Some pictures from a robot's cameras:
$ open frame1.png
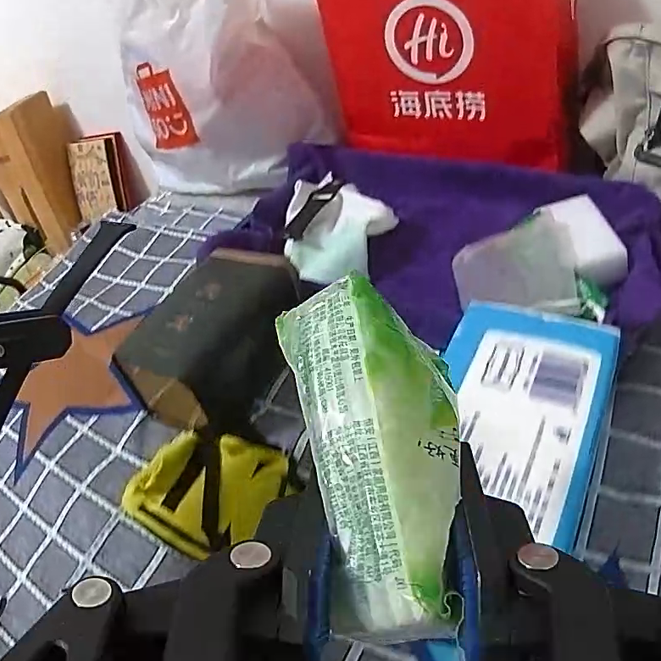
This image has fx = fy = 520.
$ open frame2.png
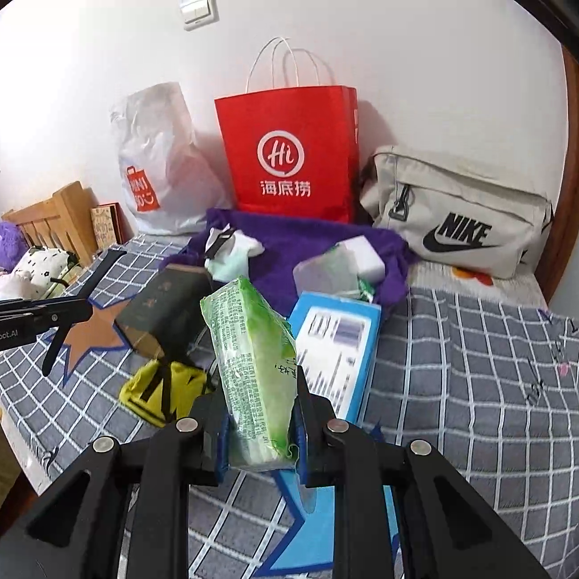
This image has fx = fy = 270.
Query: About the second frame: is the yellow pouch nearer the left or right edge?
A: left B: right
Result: A
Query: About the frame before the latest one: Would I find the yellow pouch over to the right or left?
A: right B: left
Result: B
